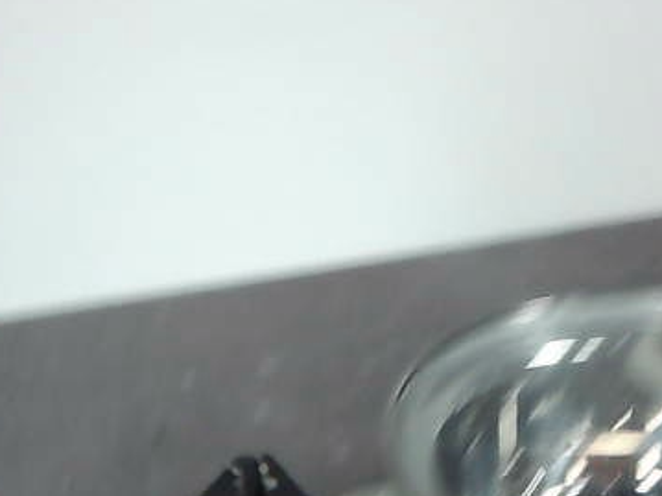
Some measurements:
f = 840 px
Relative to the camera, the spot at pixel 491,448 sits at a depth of 14.1 inches.
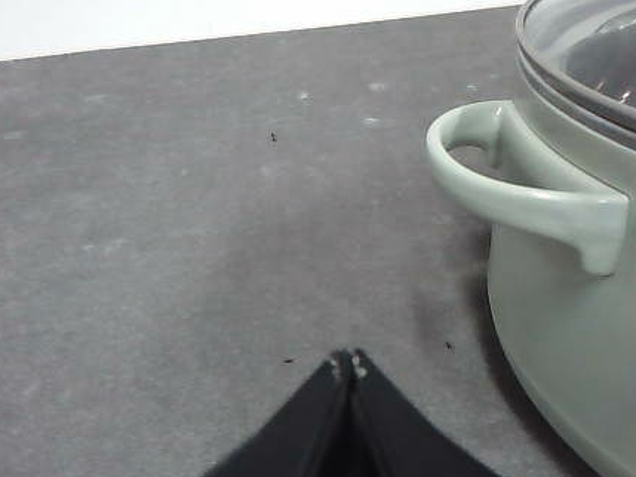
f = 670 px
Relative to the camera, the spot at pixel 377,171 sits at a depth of 17.9 inches.
